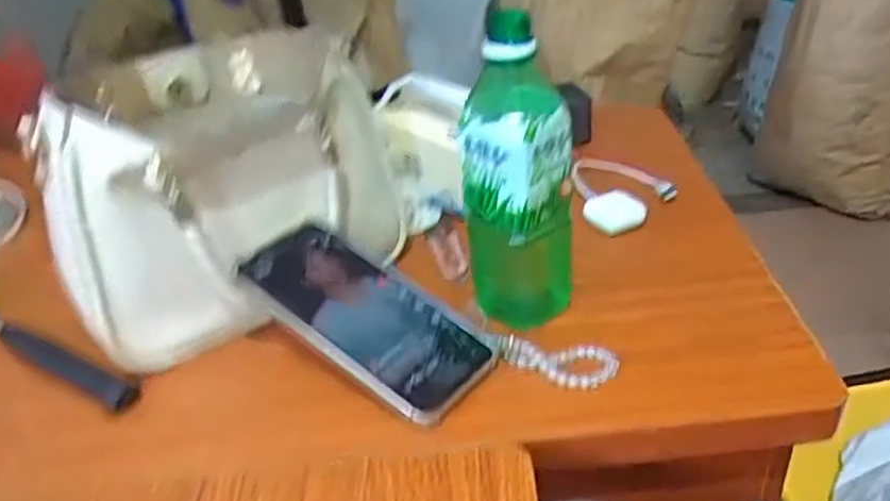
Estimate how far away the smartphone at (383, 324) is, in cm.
48.1
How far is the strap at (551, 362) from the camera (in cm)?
48.2
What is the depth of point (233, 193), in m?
0.449
